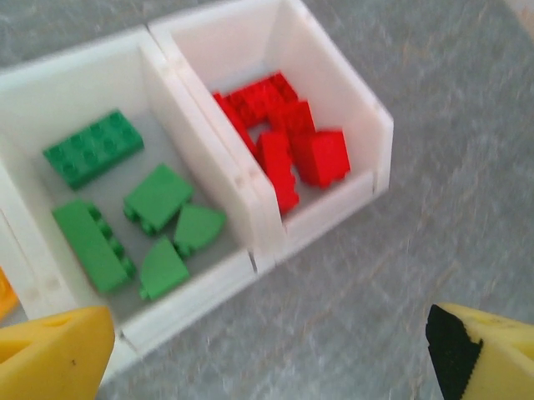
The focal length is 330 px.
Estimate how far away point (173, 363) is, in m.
0.231
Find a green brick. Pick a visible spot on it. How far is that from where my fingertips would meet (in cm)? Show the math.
Where the fingertips would meet: pixel (267, 322), depth ≈ 9.4 cm
Green brick: pixel (97, 147), depth ≈ 24.0 cm
Forward = object depth − fingertip depth = 24.0 − 9.4 = 14.6 cm
Right of the fingertips ≈ -12.3 cm
Down from the fingertips ≈ -7.4 cm
Total distance = √(forward² + right² + down²) = √(14.6² + (-12.3)² + (-7.4)²) = 20.5 cm
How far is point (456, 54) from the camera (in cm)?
39.5
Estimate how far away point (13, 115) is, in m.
0.198
